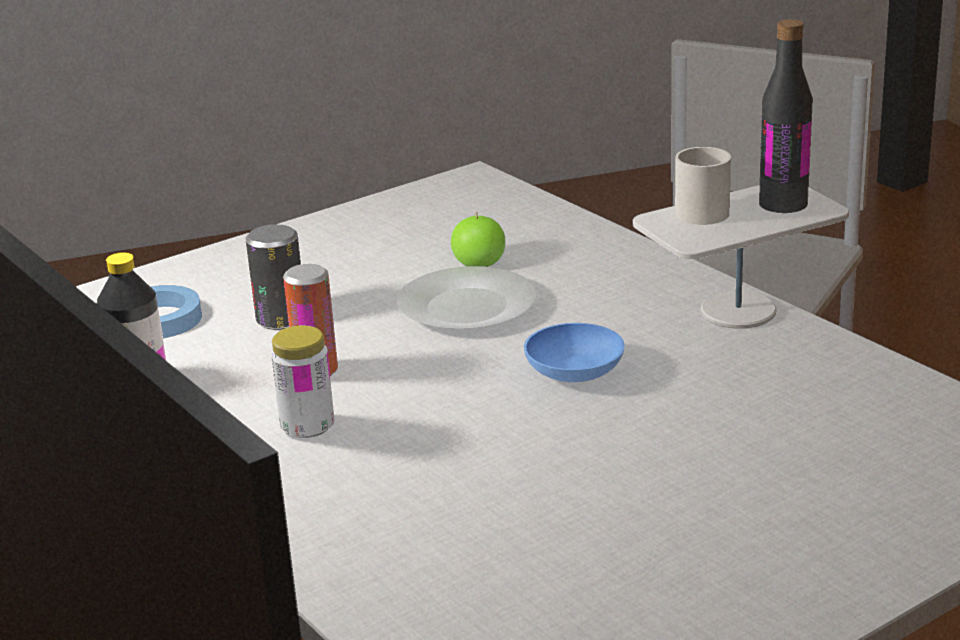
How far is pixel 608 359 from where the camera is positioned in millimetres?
1910

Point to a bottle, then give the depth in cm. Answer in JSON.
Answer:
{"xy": [786, 127], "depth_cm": 191.0}

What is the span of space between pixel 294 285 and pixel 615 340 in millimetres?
388

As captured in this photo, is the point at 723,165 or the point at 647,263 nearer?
the point at 723,165

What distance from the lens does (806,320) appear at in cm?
199.4

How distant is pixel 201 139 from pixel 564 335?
2775 mm

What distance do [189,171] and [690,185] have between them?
2.85m

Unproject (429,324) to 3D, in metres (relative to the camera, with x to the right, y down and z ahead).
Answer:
(-0.063, 0.006, 1.997)

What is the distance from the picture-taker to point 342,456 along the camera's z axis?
176.0cm

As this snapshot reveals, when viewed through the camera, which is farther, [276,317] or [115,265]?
[276,317]

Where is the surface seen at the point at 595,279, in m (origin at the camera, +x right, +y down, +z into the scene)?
(0.154, -0.054, 2.129)

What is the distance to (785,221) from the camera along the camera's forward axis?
1938 millimetres

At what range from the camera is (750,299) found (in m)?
2.04

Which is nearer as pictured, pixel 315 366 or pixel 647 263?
pixel 315 366

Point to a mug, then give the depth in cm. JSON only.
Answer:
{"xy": [702, 185], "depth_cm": 191.8}

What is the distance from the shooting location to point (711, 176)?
75.31 inches

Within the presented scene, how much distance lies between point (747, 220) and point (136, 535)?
39.48 inches

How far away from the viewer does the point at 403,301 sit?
81.22 inches

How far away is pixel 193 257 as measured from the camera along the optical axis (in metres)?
2.26
